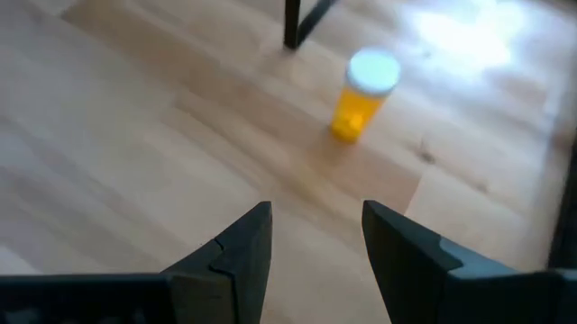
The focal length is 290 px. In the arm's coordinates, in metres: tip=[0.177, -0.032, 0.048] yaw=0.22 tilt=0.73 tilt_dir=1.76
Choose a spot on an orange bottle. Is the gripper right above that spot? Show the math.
Orange bottle: pixel (362, 94)
Spot straight below the gripper: (308, 235)
Offset right in the image: about 0.023 m
Offset up in the image: about 0.061 m
Image right, in the arm's axes = (cos(yaw), sin(yaw)) = (cos(0.22), sin(0.22)) = (0.976, 0.218)
Image up, in the arm's axes = (-sin(yaw), cos(yaw)) = (-0.218, 0.976)
Move = offset right * image right + offset up * image up = 0.023 * (0.976, 0.218) + 0.061 * (-0.218, 0.976) = (0.009, 0.065) m
New position = tip + move = (0.177, -0.032) + (0.009, 0.065) = (0.186, 0.033) m
Distance to move = sqrt(0.009^2 + 0.065^2) = 0.066 m
Lined up (within 0.02 m)? 0.066 >= 0.02, so no
